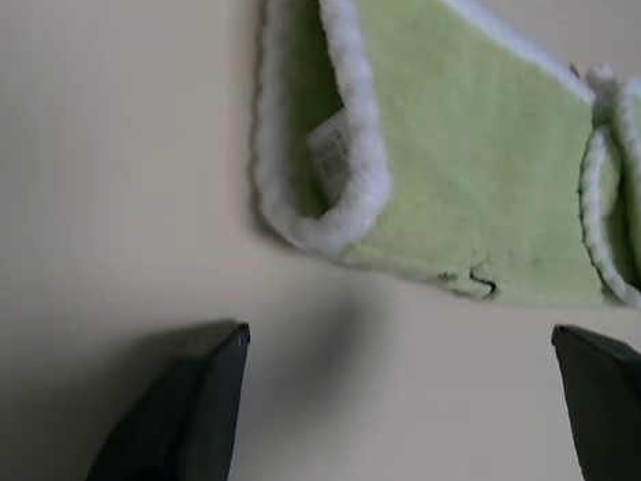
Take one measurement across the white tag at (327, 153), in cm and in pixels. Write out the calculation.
True size ≈ 2.0 cm
Edge pixels: (326, 121), (329, 201)
Size in pixels = √((329 - 326)² + (201 - 121)²) = 80 px
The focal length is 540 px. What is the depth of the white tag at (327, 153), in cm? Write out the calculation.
Depth = focal length × true size / size in pixels = 540 × 2.0 / 80 = 13.5 cm
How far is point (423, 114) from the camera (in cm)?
16.7
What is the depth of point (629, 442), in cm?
8.9
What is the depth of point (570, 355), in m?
0.115
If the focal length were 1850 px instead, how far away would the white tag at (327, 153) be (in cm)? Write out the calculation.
Depth = focal length × true size / size in pixels = 1850 × 2.0 / 80 = 46.2 cm
